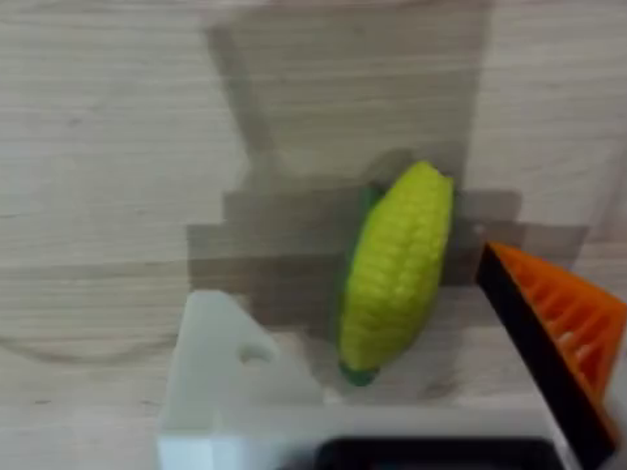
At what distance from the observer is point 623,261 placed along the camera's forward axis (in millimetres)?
212

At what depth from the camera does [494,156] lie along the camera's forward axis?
0.18 metres

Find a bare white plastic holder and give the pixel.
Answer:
(220, 372)

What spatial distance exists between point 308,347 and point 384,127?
10.6 cm

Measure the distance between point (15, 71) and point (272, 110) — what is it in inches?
3.27

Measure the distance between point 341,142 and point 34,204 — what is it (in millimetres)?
115

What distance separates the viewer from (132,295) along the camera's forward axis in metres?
0.20

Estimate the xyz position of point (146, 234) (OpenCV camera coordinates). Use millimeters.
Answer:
(-65, 0, 181)

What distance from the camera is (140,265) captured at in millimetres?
188

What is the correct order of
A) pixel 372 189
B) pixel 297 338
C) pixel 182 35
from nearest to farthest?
pixel 182 35, pixel 372 189, pixel 297 338

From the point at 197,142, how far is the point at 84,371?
12.5 cm

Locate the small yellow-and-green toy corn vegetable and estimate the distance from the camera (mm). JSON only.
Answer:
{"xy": [397, 272], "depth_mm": 166}

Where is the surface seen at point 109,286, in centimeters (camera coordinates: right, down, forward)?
(-8.4, 2.1, 19.2)

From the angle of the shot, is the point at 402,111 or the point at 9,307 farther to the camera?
the point at 9,307

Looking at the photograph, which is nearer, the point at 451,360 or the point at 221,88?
the point at 221,88

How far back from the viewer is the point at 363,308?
17.4 centimetres

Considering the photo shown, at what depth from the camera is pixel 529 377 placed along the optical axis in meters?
0.24

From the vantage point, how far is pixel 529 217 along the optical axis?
0.641ft

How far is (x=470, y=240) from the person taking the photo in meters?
0.20
